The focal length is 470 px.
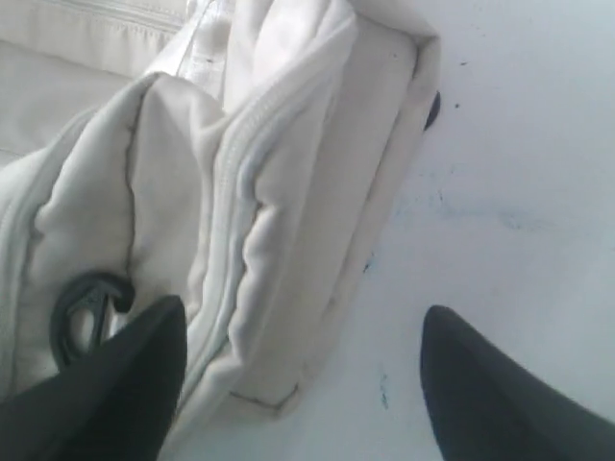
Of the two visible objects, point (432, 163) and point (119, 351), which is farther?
point (432, 163)

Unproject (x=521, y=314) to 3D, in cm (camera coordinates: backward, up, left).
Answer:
(-23.4, -5.1, -10.5)

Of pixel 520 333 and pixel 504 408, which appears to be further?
pixel 520 333

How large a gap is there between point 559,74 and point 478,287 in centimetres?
11.5

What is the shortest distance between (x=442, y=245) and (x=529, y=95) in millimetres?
88

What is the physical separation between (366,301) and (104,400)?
19.7 centimetres

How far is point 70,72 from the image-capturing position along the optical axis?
0.295m

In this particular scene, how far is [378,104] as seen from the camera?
241mm

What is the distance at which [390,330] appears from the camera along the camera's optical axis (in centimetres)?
25.3

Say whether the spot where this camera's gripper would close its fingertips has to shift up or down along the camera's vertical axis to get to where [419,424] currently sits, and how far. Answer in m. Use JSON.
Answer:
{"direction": "down", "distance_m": 0.077}

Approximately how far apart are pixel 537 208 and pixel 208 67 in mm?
180

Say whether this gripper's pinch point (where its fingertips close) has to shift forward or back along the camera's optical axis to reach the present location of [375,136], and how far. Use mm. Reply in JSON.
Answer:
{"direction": "forward", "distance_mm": 121}

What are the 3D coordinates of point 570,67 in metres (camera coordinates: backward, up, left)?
(-0.240, 0.072, -0.132)

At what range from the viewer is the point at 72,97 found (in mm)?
297

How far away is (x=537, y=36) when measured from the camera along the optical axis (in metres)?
0.246

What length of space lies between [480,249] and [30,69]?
0.963ft

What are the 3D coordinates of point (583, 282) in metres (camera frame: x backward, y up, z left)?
(-0.228, -0.034, -0.132)

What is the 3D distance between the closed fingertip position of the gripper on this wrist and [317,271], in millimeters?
122

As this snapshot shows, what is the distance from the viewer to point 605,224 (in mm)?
228

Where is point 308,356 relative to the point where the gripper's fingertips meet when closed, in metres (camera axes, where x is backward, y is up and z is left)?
(-0.134, -0.046, -0.002)

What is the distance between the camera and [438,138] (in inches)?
10.09

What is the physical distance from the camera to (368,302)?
258 mm

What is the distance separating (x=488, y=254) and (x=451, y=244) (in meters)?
0.019

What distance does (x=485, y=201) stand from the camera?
245mm
